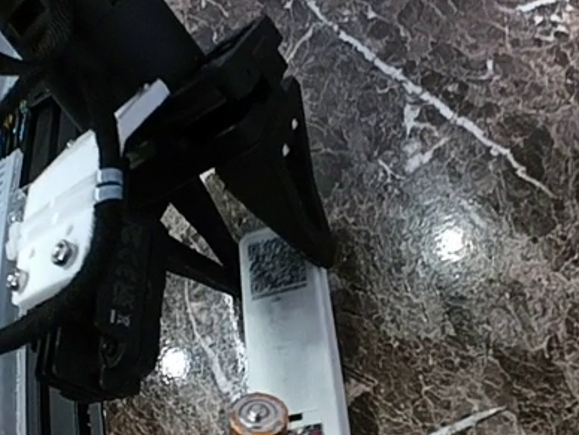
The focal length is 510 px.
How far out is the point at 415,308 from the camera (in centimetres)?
21.2

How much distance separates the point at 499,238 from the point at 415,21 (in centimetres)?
15.7

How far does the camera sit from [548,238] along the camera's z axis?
20.3cm

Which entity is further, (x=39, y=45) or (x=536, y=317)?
(x=536, y=317)

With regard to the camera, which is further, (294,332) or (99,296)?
(294,332)

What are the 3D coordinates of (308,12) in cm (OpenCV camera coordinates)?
(1.5, -14.4, 34.3)

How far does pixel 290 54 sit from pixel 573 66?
17.8 cm

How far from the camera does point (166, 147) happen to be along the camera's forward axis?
6.40 inches

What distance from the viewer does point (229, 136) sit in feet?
0.516

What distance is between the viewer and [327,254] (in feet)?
0.700

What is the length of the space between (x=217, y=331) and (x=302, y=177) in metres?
0.087

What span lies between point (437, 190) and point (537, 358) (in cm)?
9.1

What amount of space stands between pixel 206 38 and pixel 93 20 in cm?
23.5

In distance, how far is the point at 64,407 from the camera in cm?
25.0

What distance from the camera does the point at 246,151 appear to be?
159 millimetres

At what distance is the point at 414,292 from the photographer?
0.216 metres

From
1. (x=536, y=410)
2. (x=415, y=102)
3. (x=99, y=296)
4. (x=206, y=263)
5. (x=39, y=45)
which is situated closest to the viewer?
(x=99, y=296)

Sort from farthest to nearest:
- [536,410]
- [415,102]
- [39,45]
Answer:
1. [415,102]
2. [536,410]
3. [39,45]

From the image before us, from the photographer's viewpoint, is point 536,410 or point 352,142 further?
point 352,142

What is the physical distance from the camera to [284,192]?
0.174 m

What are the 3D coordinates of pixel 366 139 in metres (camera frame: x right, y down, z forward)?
(0.041, -0.041, 0.267)

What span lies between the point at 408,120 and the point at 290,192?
0.114 metres

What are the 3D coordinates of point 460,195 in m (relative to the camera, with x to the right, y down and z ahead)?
(0.080, -0.010, 0.230)
